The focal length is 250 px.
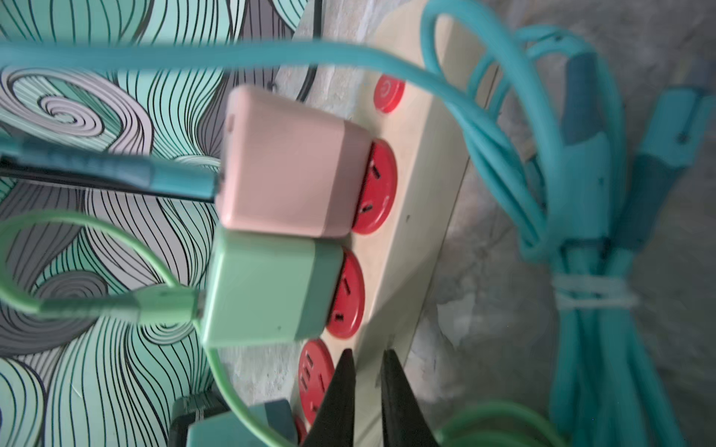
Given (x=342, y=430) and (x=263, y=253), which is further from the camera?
(x=263, y=253)

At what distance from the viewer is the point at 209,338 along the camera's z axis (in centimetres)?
8.8

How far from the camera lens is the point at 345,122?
0.09 metres

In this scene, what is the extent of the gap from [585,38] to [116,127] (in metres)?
0.61

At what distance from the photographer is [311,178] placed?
0.09 m

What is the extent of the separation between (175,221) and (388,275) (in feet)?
2.18

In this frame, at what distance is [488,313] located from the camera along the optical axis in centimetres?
8.7

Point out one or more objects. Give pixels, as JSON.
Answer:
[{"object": "bundled teal cable", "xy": [589, 293]}]

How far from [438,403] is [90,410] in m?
0.62

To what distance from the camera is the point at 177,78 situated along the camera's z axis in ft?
1.22

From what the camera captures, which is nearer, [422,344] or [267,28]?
[422,344]

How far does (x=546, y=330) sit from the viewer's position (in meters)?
0.07

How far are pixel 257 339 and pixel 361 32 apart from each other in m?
0.18

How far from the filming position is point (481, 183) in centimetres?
9.3

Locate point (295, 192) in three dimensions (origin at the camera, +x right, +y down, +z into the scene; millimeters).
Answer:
(-23, -9, 84)

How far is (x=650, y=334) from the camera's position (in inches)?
2.27

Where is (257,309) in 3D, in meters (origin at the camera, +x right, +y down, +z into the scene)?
(-0.039, 0.030, 0.092)

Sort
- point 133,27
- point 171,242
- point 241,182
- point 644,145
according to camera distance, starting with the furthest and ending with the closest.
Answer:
point 171,242 > point 133,27 > point 241,182 > point 644,145
